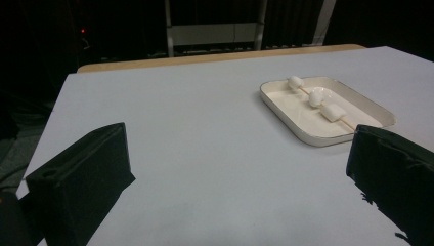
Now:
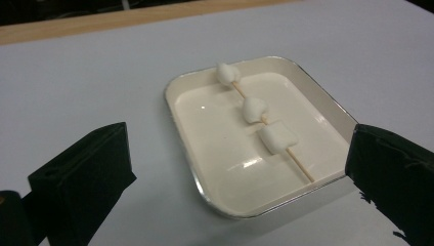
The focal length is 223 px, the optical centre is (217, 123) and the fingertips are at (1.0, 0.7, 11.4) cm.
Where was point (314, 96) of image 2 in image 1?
[353, 97]
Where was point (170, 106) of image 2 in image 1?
[266, 94]
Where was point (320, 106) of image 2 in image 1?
[358, 102]
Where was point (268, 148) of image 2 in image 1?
[328, 118]
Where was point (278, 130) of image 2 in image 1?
[334, 107]
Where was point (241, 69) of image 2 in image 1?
[302, 81]
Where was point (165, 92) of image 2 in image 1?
[260, 88]
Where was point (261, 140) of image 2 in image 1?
[323, 115]
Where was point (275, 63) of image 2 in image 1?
[323, 81]
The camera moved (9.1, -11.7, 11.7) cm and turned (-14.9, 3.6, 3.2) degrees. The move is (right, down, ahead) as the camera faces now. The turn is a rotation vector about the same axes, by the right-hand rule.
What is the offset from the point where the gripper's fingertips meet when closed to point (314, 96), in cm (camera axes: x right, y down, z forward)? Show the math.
In image 1: (353, 97)
Lens distortion: small
With the camera's turn undone = (353, 97) rotated by (14.9, -3.6, -3.2) degrees = (340, 29)
Parallax in y = 29 - 96 = -67 px
Pixels from centre = 29 - 123 = -94 px
Depth = (focal length * move down - pixels from centre * move ahead) / parallax = (223 * (-11.7) - (-94) * 11.7) / (-67) = (-2609.1 - (-1099.8)) / (-67) = -1509.3 / (-67) = 22.5 cm
Right of the camera = (x - centre x) * depth / focal length = (314 - 217) * 22.5 / 223 = 9.8 cm
Down from the camera = (y - centre y) * depth / focal length = (96 - 123) * 22.5 / 223 = -2.7 cm
Offset = (right, down, depth) - fingertips = (9.8, -2.7, 22.5) - (1.0, 0.7, 11.4) = (8.8, -3.4, 11.1) cm
Between the fingers? no
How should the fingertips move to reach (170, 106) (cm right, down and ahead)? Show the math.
In image 1: (266, 94)
Lens distortion: small
With the camera's turn undone = (266, 94) rotated by (14.9, -3.6, -3.2) degrees = (251, 30)
Parallax in x = 251 - 170 = 81 px
Pixels from centre = 251 - 217 = 34 px
Depth = (focal length * move right - pixels from centre * move ahead) / parallax = (223 * 9.1 - 34 * 11.7) / 81 = (2029.3 - 397.8) / 81 = 1631.5 / 81 = 20.1 cm
Right of the camera = (x - centre x) * depth / focal length = (170 - 217) * 20.1 / 223 = -4.2 cm
Down from the camera = (y - centre y) * depth / focal length = (106 - 123) * 20.1 / 223 = -1.5 cm
Offset = (right, down, depth) - fingertips = (-4.2, -1.5, 20.1) - (1.0, 0.7, 11.4) = (-5.2, -2.2, 8.7) cm
Between the fingers? no
